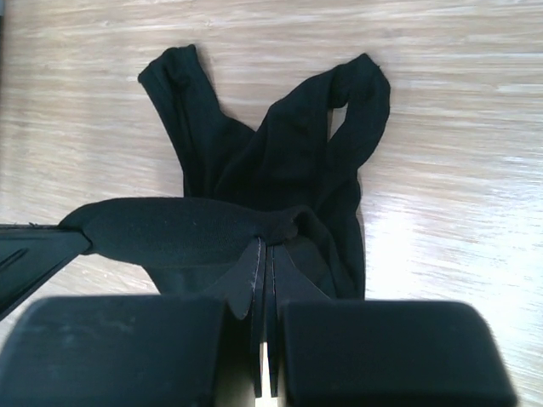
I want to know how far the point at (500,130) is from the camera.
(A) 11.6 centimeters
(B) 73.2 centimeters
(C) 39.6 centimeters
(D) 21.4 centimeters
(D)
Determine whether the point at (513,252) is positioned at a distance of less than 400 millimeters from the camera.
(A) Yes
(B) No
(A)
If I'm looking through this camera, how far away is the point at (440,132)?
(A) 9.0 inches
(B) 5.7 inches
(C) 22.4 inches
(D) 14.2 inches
(A)
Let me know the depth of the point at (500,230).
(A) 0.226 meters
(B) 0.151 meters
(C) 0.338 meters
(A)
